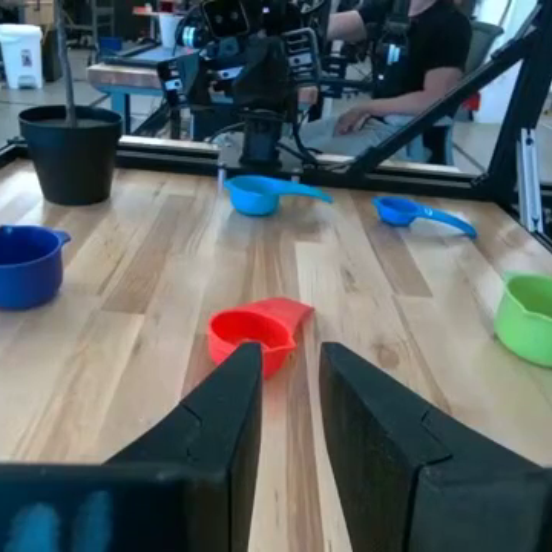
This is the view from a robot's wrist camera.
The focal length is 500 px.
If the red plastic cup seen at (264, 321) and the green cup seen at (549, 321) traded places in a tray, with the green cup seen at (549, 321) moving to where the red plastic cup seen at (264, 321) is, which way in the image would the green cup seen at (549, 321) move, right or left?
left

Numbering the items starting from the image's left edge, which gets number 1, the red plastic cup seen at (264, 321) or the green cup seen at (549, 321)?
the red plastic cup

